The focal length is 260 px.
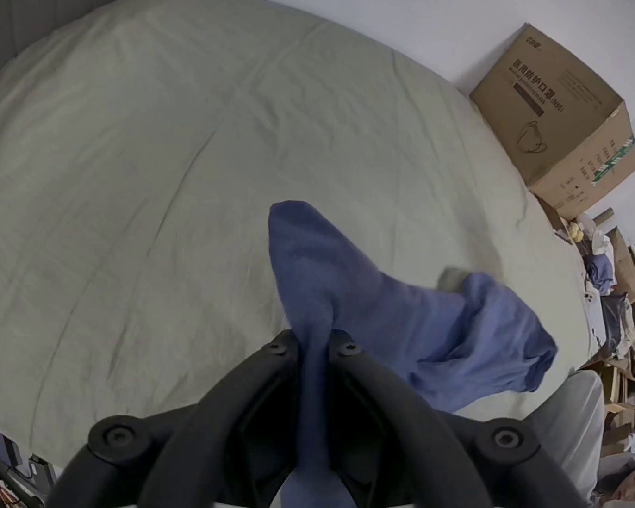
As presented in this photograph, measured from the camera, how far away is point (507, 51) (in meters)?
0.72

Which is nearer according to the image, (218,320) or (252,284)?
(218,320)

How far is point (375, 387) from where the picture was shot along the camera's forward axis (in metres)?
0.07

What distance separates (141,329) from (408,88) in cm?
78.5

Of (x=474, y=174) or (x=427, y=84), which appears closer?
(x=474, y=174)

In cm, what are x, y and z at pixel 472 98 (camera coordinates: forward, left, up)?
(95.9, -75.5, 71.7)

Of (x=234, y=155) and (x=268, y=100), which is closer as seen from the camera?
(x=234, y=155)

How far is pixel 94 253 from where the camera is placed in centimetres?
17.7

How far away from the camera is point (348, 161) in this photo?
0.35 meters

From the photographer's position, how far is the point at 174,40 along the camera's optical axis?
33.1 cm

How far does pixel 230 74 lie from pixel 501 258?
0.58 metres

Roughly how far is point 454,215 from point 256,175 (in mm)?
328

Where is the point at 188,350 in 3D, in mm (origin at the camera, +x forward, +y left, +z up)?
(185, 101, -80)

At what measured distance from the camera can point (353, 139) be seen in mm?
378

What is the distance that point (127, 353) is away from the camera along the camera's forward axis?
163 millimetres

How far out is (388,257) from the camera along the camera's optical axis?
30.8 cm

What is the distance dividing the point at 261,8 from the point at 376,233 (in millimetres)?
805
